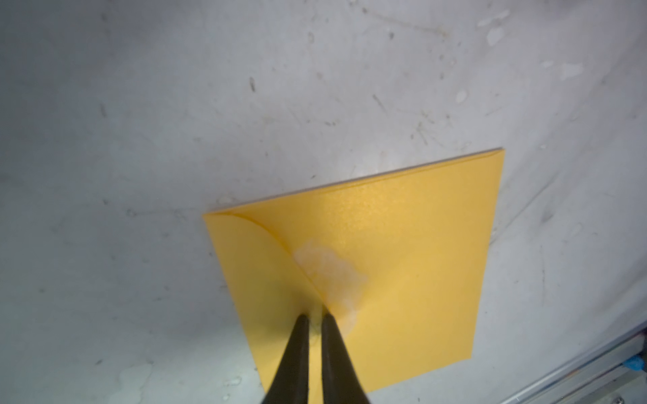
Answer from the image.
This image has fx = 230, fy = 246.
The gripper, to aim squarely at the envelope at pixel [420, 244], must move in the image up.
From the hand's current position, the envelope at pixel [420, 244] is to the right.
The z-distance from the camera to the envelope at pixel [420, 244] is 9.4 cm.
